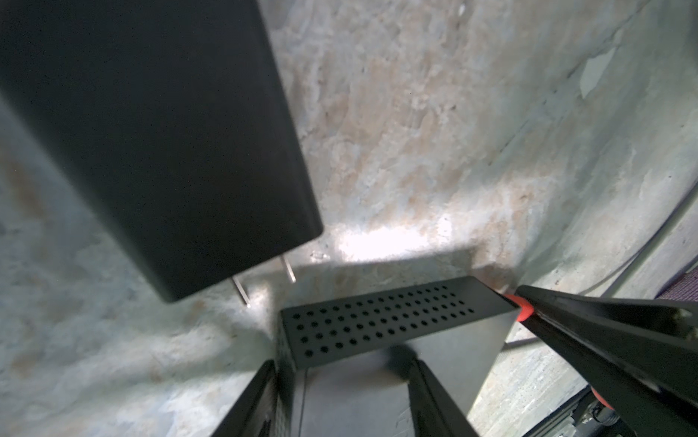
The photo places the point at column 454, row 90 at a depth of 0.086m.
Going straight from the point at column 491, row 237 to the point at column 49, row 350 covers 0.164m.
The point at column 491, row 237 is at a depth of 0.127m.
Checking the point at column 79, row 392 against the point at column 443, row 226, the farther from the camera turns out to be the point at column 443, row 226.
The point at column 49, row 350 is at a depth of 0.062m.
